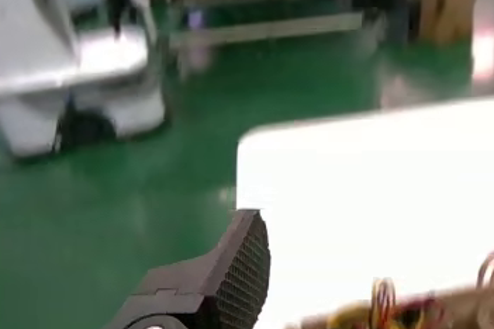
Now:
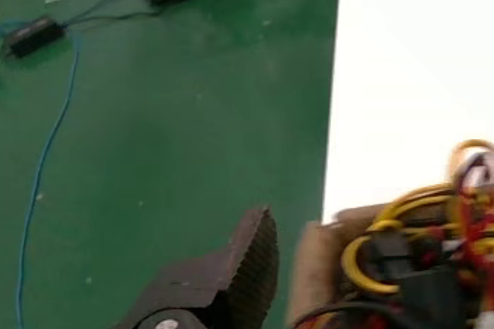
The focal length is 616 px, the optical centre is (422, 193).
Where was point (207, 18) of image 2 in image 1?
[76, 175]
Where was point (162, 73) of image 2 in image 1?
[25, 229]
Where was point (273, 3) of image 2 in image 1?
[147, 161]
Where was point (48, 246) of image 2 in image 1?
out of view
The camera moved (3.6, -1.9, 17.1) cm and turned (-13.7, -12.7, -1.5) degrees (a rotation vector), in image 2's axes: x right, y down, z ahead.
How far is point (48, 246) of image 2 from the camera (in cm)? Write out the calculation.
Match in image 1: out of view, so can't triangulate
Depth ≈ 163.3 cm
